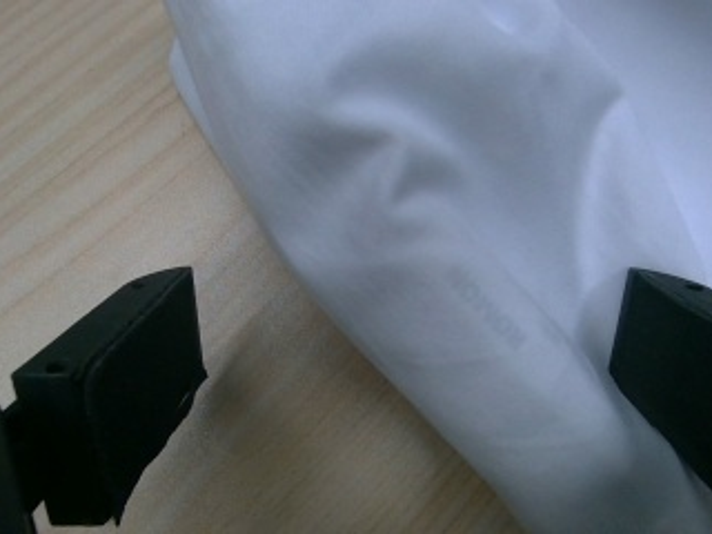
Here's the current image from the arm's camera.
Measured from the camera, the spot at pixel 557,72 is 107 millimeters away.
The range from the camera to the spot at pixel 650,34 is 118 millimeters.
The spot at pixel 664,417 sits 79 millimeters from the camera.
